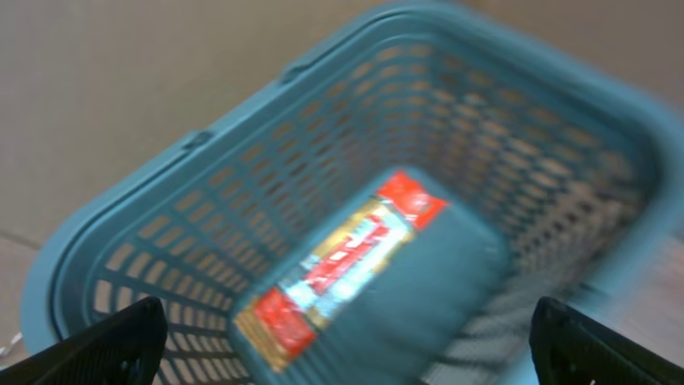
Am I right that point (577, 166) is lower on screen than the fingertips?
No.
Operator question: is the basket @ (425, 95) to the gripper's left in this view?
No.
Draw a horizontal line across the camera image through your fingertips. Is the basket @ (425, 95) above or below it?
Above.
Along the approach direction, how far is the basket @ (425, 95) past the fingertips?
34.5 centimetres.
